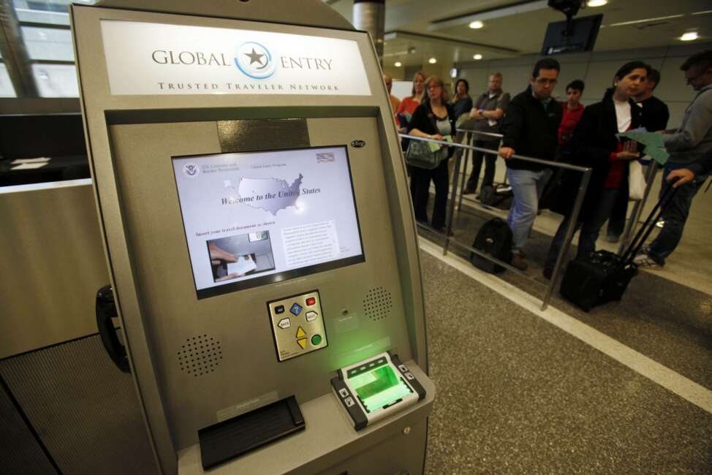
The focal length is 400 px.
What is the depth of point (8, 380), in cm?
122.9
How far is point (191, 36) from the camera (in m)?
1.091
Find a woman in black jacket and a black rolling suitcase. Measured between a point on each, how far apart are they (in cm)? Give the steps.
Woman in black jacket: pixel (601, 161), depth ≈ 265.7 cm
Black rolling suitcase: pixel (607, 268), depth ≈ 266.8 cm
Offset in the image plane ≈ 72.5 cm
Depth offset = 266.8 - 265.7 = 1.1 cm
Total distance = √(offset in the image plane² + depth offset²) = √(72.5² + 1.1²) = 72.5 cm
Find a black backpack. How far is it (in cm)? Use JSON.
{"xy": [493, 245], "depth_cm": 312.8}
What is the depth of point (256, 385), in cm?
113.0
